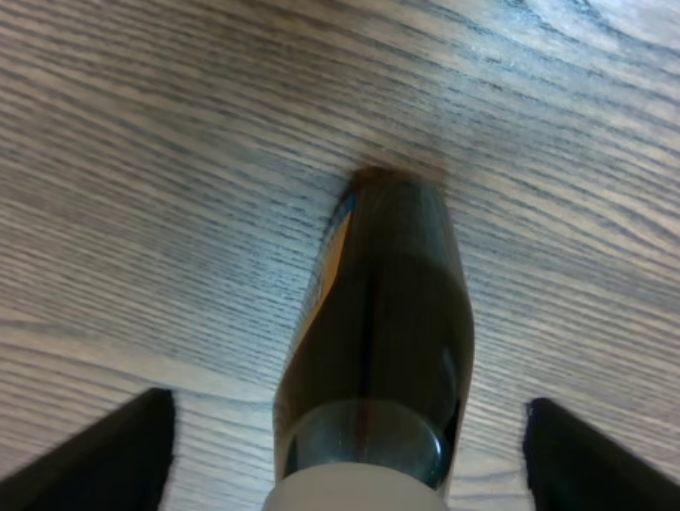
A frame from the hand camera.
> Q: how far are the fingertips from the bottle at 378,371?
~2cm
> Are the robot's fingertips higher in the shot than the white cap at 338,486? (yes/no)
yes
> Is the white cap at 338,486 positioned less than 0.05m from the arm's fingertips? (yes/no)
yes
